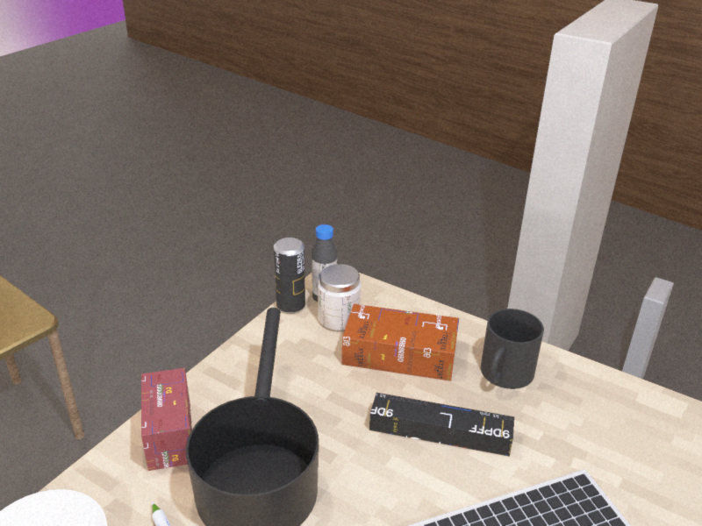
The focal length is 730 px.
camera range to the pot at (255, 454) ... 1.041 m.
estimated depth of the jar at (338, 294) ... 1.237 m.
camera-to-pixel (546, 337) distance ... 2.293 m.
the box at (442, 423) z distance from camera ... 1.052 m.
nearer to lens (pixel (227, 486) / the can at (290, 274)) ... Pixel (227, 486).
camera depth of pixel (499, 418) ... 1.063 m.
shallower of pixel (197, 509) and pixel (644, 387) ... Pixel (197, 509).
